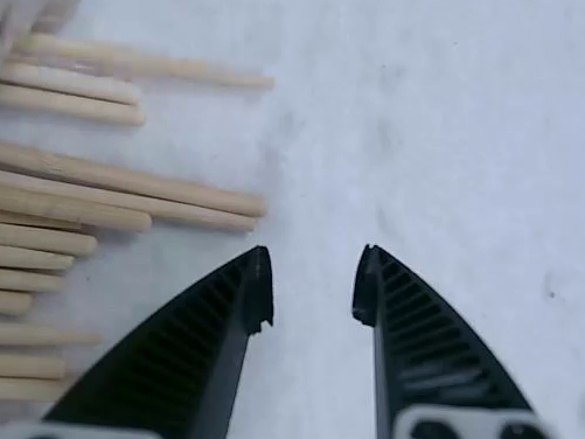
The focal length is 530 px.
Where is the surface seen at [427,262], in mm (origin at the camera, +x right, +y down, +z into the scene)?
(47, 15, 180)

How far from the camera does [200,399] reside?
88 millimetres

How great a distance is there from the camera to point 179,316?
108 millimetres

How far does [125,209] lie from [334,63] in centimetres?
7.8

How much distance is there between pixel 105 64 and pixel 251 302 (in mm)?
84

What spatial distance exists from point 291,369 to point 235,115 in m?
0.082

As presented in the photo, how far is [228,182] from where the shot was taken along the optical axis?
162 mm

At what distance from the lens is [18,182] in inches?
5.66

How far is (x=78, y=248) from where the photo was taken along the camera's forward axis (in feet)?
0.481

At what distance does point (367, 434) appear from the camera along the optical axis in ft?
0.572

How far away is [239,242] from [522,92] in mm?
109

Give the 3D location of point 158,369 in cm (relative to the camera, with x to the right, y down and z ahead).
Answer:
(-2.3, 2.6, 9.4)

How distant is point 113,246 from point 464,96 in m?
0.122

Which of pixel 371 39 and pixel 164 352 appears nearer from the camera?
pixel 164 352

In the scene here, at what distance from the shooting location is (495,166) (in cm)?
18.2

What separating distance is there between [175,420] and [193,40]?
114mm

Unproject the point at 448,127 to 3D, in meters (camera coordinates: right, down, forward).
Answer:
(0.053, -0.031, 0.178)

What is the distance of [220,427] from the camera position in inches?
3.95

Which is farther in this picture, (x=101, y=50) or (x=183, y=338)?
(x=101, y=50)

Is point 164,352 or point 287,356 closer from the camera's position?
point 164,352

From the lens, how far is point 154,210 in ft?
0.490
